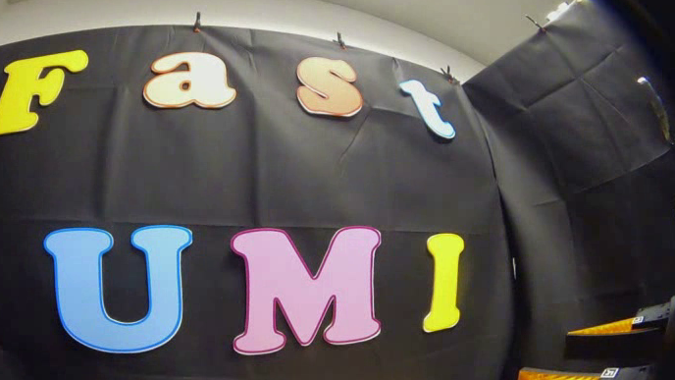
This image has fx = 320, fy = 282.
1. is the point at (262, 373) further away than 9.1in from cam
yes
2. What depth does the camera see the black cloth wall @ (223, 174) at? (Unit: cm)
Around 65.7cm.
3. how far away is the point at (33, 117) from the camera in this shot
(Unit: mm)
Depth: 496mm.
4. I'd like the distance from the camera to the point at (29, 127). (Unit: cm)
About 48.6cm.
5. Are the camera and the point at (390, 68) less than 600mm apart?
no
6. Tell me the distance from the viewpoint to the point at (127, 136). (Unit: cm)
About 59.0cm.
